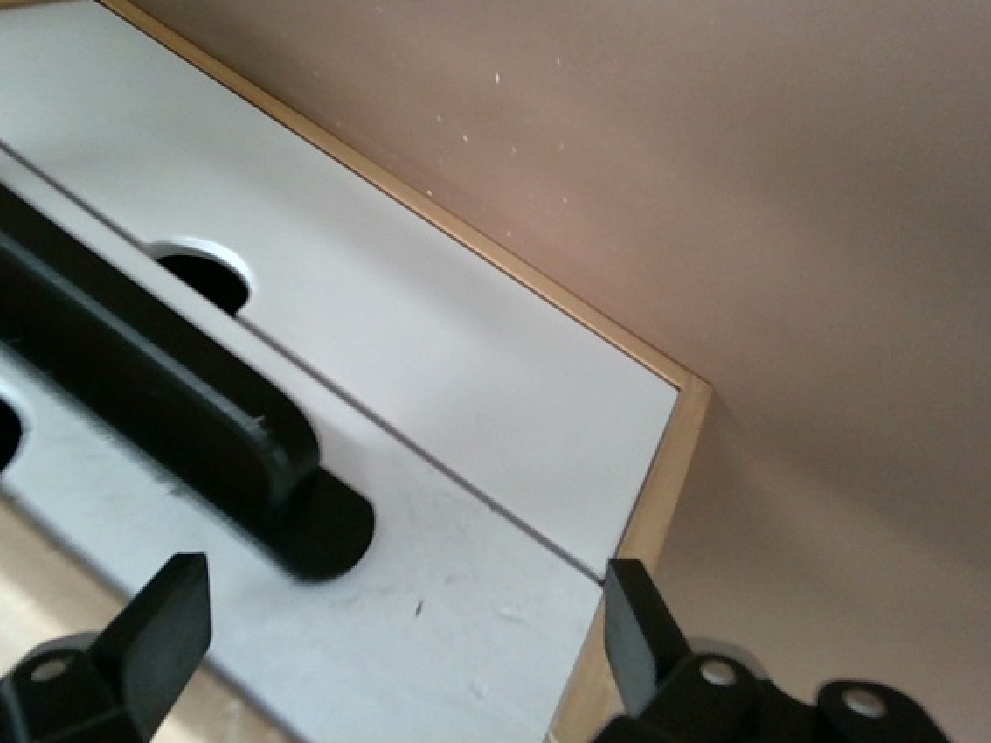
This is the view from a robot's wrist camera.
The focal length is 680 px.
Find the handle and give the pixel. Answer: column 123, row 376
